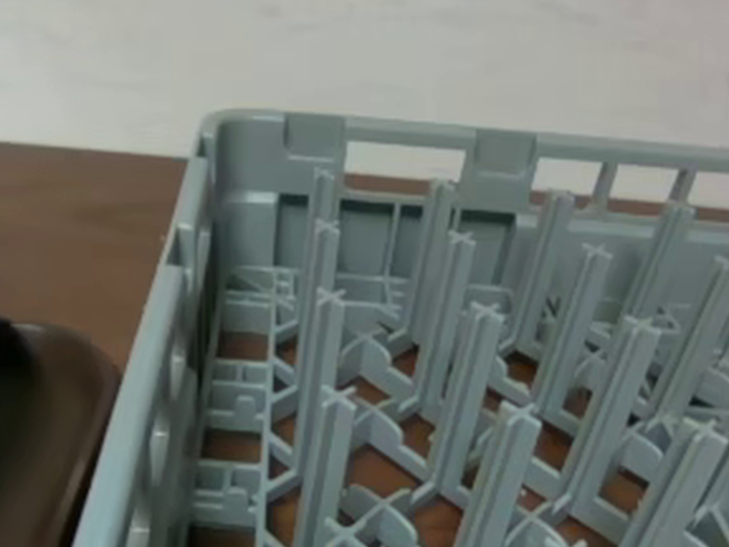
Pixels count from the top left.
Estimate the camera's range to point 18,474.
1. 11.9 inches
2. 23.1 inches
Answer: 1.
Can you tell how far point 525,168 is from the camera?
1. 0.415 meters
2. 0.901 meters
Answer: 1.
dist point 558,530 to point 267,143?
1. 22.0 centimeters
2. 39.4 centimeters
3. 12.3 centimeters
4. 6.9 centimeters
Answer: 1.
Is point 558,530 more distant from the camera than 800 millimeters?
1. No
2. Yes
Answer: 1.
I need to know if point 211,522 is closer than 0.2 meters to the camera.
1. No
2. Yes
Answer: 1.
